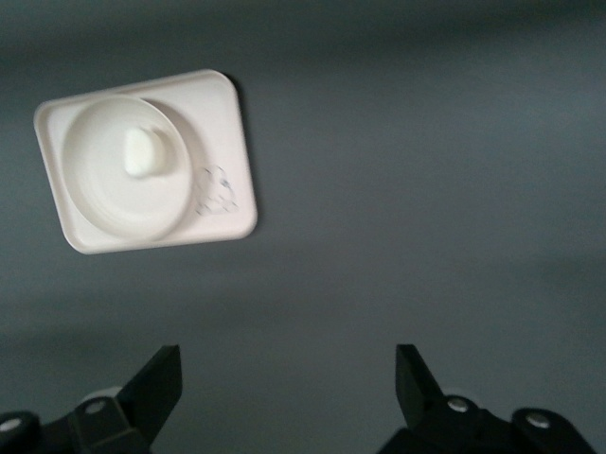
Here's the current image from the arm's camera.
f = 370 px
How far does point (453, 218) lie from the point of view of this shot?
46.0 cm
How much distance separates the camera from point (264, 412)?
56.2 cm
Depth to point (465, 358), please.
49.6 cm
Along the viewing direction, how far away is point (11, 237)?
56.9 cm
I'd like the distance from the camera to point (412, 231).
47.1 cm
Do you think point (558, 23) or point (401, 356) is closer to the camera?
Point (401, 356)
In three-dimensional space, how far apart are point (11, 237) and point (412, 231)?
60.6 cm
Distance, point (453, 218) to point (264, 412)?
40.0 cm
